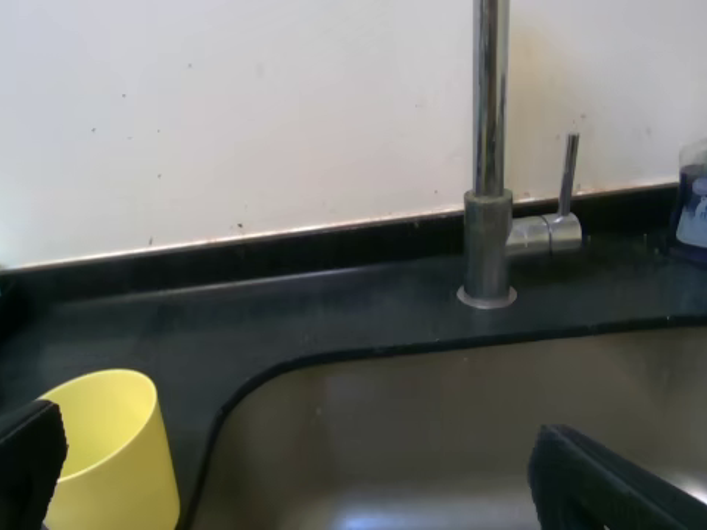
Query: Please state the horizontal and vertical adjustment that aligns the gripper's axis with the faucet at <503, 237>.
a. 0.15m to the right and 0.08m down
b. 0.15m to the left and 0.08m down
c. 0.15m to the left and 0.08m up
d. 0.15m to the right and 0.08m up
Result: a.
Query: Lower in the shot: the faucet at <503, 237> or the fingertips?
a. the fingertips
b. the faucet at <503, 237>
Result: a.
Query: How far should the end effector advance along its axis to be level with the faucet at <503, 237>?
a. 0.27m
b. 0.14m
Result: a.
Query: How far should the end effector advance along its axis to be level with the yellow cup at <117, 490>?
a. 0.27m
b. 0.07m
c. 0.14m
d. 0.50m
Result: b.
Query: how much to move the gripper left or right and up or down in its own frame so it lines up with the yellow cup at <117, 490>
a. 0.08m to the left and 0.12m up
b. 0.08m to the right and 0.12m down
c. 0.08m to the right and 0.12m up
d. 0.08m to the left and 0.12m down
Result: d.
